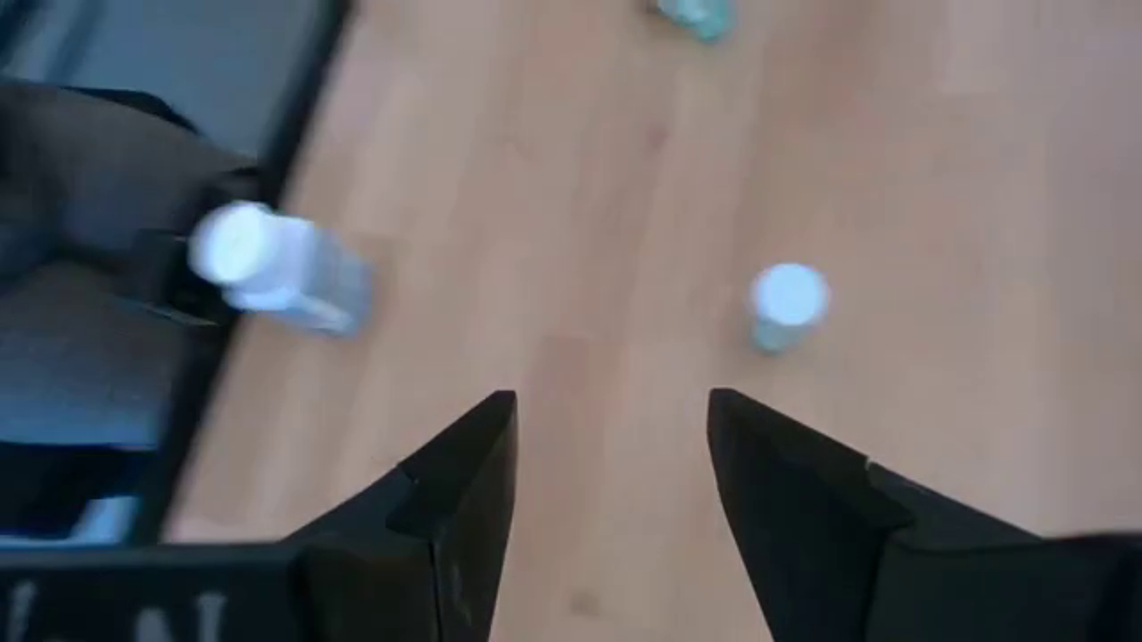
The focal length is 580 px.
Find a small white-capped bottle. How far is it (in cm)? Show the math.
Pixel: (288, 275)
Opposite edges: (265, 312), (300, 219)
Span in pixels = sqrt((300 - 265)^2 + (312 - 219)^2) = 99 px
Physical span ≈ 4.9 cm
Depth = focal length * physical span / span in pixels = 580 * 4.9 / 99 = 28.7 cm
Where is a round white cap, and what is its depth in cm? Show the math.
Pixel: (791, 288)
Opposite edges: (752, 295), (828, 295)
Span in pixels = 828 - 752 = 76 px
Physical span ≈ 2.9 cm
Depth = focal length * physical span / span in pixels = 580 * 2.9 / 76 = 22.1 cm
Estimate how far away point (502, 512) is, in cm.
8.7
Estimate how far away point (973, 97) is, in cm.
29.6
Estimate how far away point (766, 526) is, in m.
0.09
